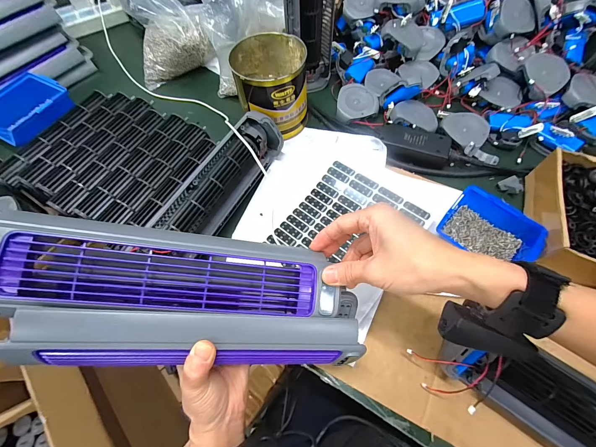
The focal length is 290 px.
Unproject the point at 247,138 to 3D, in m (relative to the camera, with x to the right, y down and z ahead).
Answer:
(-0.078, -0.133, 0.447)

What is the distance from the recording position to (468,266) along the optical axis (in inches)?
8.45

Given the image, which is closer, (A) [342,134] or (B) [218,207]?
(B) [218,207]

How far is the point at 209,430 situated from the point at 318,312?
14.7cm

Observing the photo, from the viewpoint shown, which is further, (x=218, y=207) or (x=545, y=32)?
(x=545, y=32)

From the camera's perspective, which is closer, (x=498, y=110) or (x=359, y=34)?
(x=498, y=110)

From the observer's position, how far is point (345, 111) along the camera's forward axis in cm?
51.0

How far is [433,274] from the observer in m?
0.21

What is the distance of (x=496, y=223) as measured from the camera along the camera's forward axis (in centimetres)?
40.5

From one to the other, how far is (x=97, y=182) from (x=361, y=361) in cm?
45.6

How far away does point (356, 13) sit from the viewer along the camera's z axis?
563 millimetres

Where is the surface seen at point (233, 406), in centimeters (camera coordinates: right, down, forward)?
(-6.2, 17.6, 27.6)

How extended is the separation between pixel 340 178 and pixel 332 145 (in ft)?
0.26

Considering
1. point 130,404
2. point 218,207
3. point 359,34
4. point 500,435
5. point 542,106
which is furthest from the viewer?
point 130,404

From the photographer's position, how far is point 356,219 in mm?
263

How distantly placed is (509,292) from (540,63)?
503 millimetres

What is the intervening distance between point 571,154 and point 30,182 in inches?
31.27

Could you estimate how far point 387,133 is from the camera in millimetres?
476

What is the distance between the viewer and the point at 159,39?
554 millimetres

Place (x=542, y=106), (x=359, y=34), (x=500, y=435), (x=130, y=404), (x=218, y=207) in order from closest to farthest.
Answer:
(x=500, y=435), (x=218, y=207), (x=542, y=106), (x=359, y=34), (x=130, y=404)

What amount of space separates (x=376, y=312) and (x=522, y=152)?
0.37 meters

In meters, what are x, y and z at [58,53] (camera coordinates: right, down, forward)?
(-0.467, -0.332, 0.560)

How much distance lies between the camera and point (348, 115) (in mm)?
509
